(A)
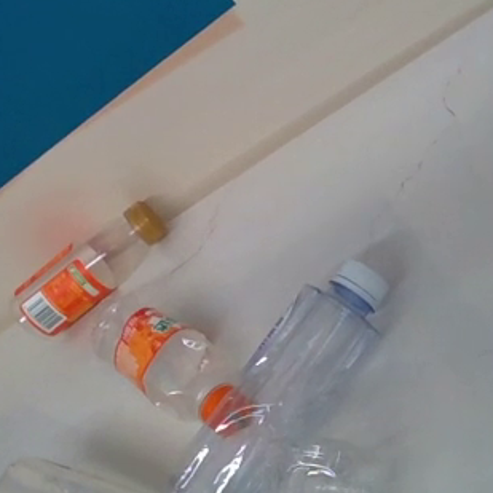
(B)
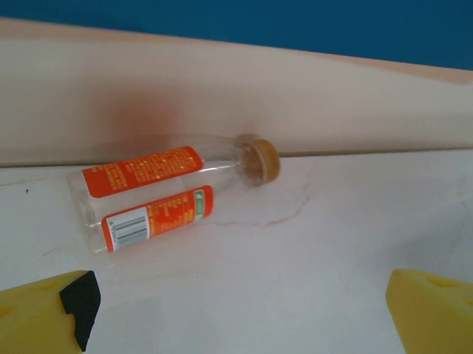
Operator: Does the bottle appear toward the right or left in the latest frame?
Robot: Left
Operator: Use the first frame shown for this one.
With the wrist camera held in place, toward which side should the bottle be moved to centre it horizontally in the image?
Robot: Right
